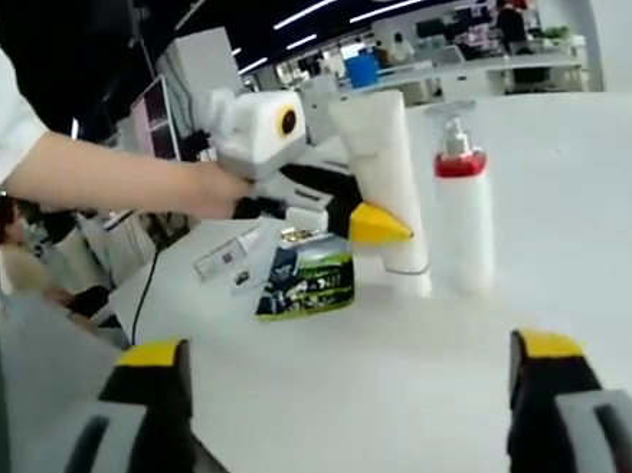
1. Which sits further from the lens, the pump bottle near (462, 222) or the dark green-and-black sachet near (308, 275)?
That would be the dark green-and-black sachet.
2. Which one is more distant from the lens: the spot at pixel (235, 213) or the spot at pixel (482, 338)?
The spot at pixel (235, 213) is farther.
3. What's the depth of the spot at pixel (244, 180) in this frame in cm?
It's roughly 25.8 centimetres from the lens.
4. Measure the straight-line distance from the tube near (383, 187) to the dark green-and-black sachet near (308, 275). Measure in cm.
I'd say 17.6 centimetres.
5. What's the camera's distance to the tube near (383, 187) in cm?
I'd say 21.9 centimetres.
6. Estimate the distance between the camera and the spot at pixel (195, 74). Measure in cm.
Roughly 398.7 centimetres from the viewpoint.
